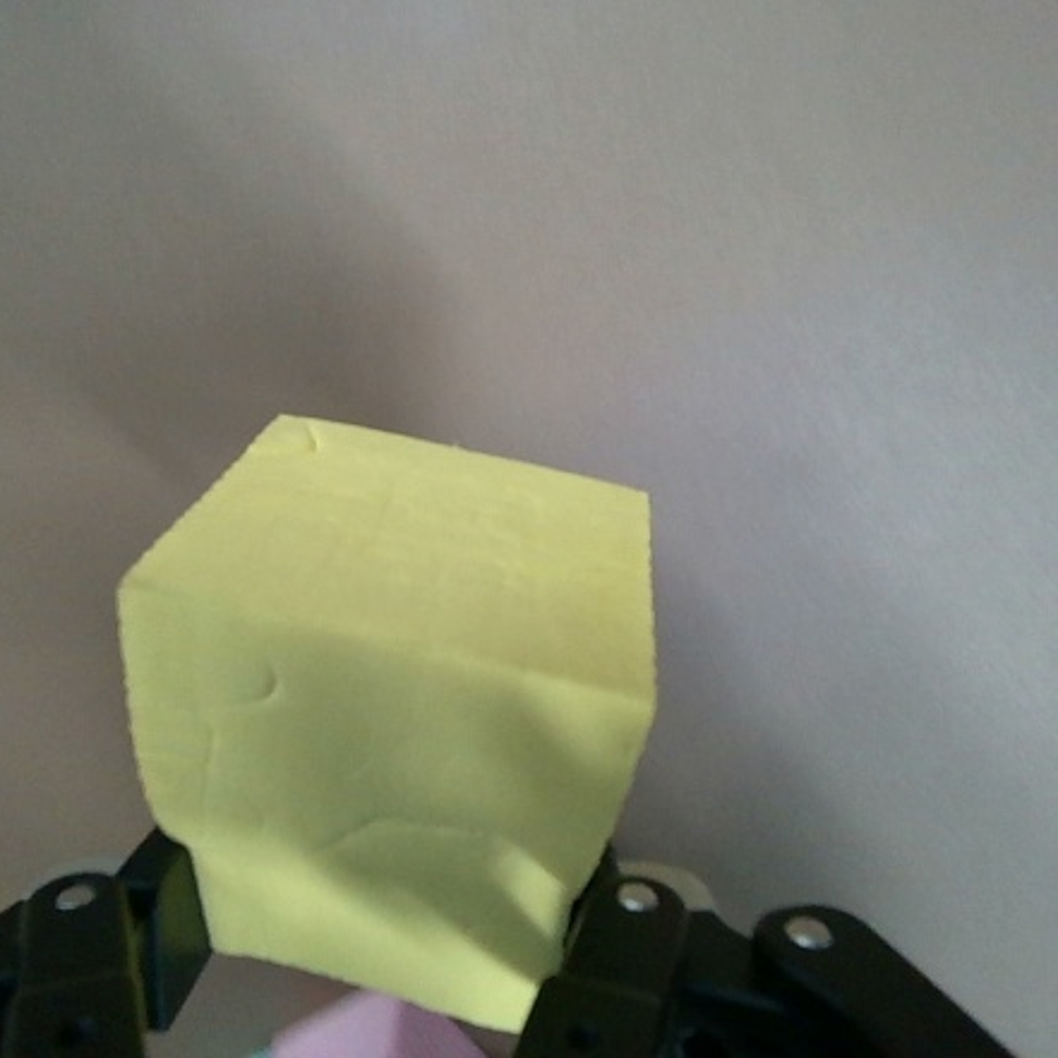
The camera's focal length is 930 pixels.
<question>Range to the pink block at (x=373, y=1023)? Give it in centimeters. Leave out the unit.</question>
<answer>30.1</answer>
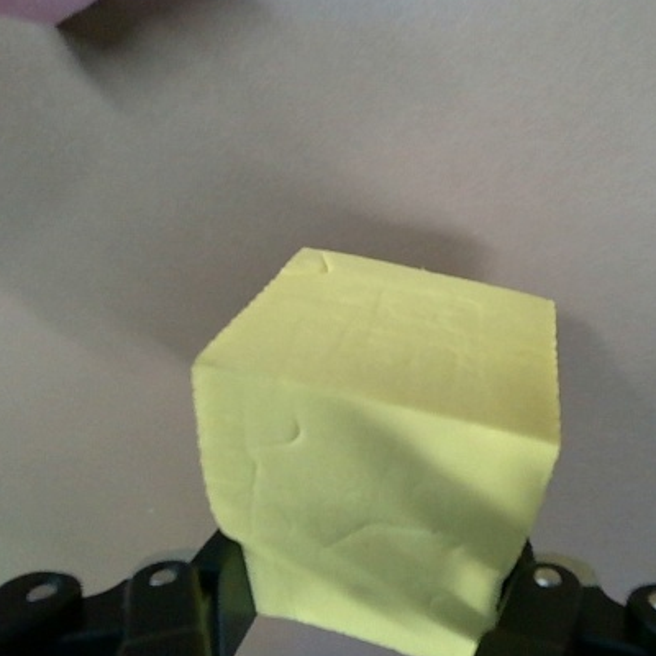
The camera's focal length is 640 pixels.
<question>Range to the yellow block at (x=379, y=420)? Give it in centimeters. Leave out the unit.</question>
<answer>10.5</answer>
